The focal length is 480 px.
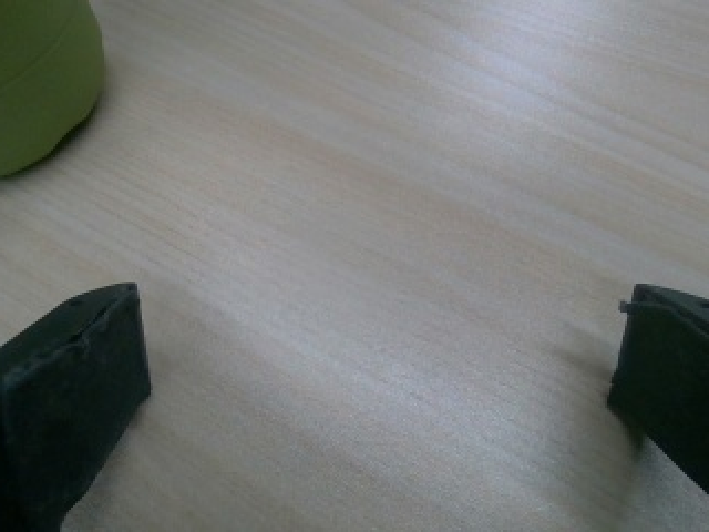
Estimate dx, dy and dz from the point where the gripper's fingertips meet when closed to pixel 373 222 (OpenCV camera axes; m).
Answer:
(0.000, -0.017, 0.003)

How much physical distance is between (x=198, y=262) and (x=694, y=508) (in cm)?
11.0

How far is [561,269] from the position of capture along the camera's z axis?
0.112m

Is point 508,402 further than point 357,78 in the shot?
No

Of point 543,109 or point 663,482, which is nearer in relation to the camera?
point 663,482

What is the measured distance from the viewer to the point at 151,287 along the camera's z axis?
0.346 ft

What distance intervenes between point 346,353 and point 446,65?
0.296ft

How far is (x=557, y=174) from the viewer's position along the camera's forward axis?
12.4 cm

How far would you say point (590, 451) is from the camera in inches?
3.73

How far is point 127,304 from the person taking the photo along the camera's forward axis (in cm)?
7.4

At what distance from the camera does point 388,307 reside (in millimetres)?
106

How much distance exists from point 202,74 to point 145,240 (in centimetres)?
5.5

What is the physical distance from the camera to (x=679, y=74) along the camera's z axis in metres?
0.141

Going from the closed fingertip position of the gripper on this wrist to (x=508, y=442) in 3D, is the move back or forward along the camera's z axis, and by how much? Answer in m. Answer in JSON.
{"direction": "back", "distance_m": 0.018}

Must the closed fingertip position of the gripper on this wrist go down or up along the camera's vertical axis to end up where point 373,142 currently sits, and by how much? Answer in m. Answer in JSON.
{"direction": "up", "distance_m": 0.039}

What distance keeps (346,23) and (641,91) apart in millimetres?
87

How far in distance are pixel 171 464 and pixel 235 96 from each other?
0.094 m

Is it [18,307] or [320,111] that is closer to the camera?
[18,307]

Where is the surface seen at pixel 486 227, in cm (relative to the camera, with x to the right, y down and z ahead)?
(3.1, -0.9, 11.6)

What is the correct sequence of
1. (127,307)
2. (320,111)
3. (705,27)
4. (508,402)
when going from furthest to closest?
(705,27), (320,111), (508,402), (127,307)

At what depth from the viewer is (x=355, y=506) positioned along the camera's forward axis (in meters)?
0.088

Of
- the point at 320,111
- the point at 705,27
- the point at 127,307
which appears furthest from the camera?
the point at 705,27

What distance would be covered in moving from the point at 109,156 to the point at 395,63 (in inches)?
3.26

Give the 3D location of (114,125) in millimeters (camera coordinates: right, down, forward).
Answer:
(-64, -38, 125)

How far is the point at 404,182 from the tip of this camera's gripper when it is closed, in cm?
2.9

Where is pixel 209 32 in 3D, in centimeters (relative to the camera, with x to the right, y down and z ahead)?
(-4.4, -7.1, 14.3)

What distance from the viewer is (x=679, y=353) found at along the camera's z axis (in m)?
0.071
